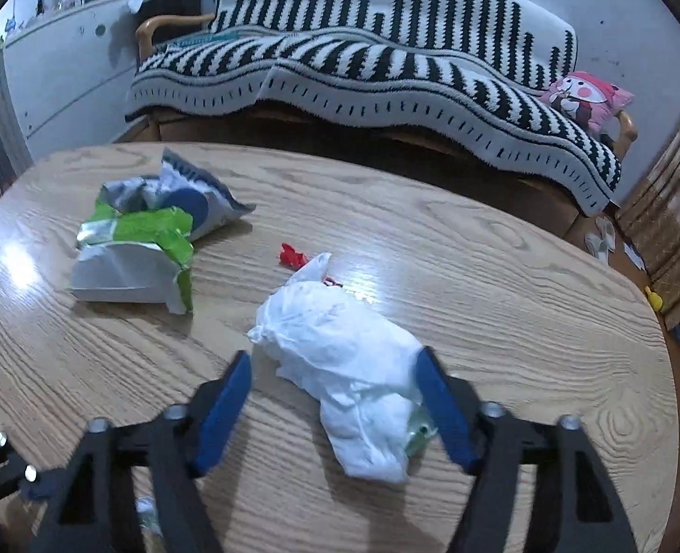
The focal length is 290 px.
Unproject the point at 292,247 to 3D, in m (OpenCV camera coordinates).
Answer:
(-0.033, -0.020, 0.196)

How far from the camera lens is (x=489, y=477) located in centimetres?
4.6

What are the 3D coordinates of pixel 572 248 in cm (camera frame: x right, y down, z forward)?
(26.5, -3.3, 24.7)

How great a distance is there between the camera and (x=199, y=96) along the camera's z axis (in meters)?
0.63

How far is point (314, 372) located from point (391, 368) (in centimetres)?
3.2

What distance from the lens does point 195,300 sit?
0.551ft

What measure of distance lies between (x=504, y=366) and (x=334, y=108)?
675 mm

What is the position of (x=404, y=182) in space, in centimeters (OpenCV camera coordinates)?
(6.3, -9.1, 26.4)

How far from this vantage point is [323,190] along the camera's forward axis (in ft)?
0.80

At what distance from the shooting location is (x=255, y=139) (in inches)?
28.87

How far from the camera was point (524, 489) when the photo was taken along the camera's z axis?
4.37 inches

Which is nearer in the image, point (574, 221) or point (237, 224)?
point (237, 224)

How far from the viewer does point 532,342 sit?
17.4 centimetres

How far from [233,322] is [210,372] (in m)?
0.03

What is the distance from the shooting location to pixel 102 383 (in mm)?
124

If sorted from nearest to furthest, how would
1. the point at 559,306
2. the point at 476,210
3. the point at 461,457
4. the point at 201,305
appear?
the point at 461,457 < the point at 201,305 < the point at 559,306 < the point at 476,210

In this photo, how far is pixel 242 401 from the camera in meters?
0.10

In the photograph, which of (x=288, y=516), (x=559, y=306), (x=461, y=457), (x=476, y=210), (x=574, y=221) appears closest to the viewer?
(x=461, y=457)

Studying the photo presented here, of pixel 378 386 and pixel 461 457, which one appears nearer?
pixel 461 457

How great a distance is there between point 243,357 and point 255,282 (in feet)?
0.27

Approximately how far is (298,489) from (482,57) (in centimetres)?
128.0

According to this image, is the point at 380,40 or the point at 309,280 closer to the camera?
the point at 309,280

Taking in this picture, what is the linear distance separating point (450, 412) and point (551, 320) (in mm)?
176
